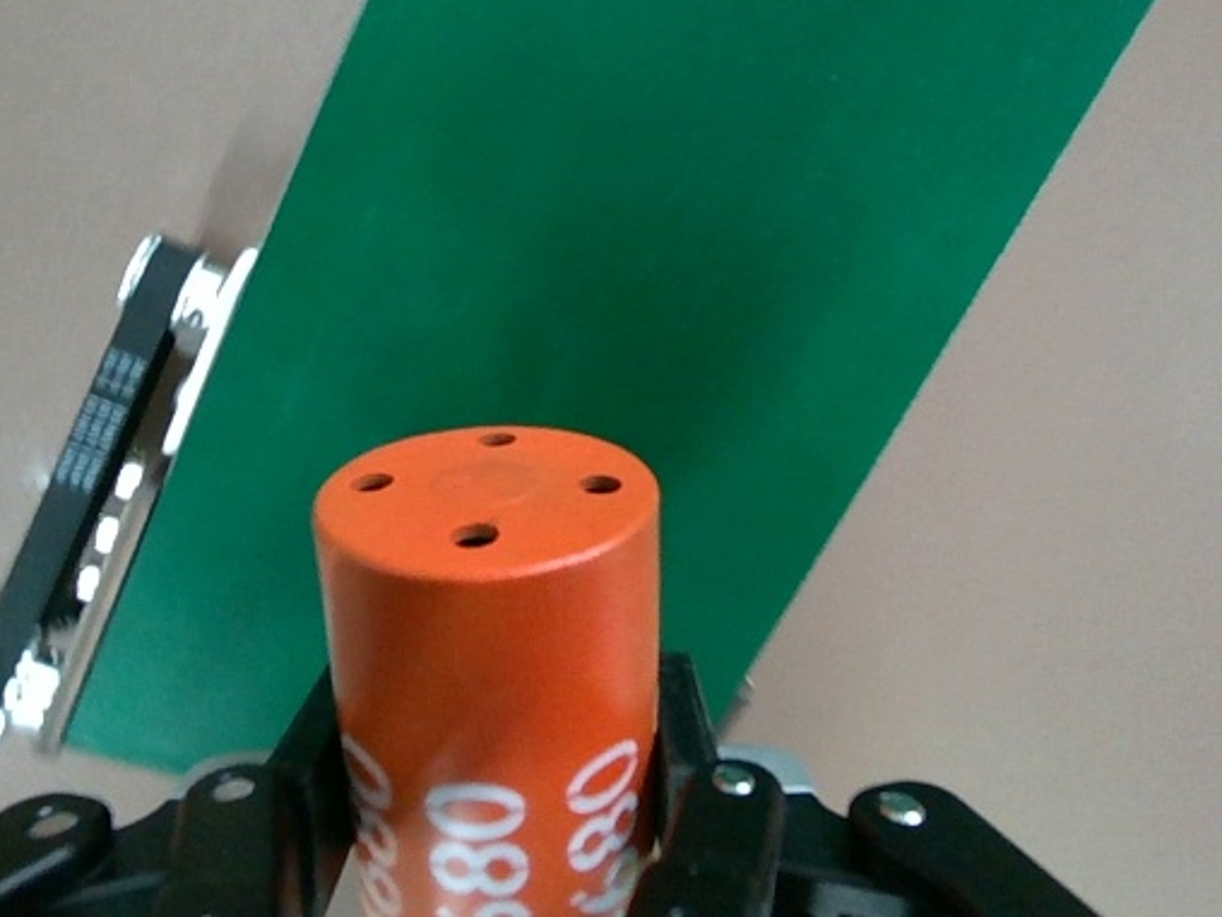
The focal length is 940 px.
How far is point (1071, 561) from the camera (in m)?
0.335
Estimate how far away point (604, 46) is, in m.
0.187
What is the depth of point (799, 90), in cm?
19.4
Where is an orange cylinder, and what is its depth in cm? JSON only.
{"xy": [484, 554], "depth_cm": 10.3}
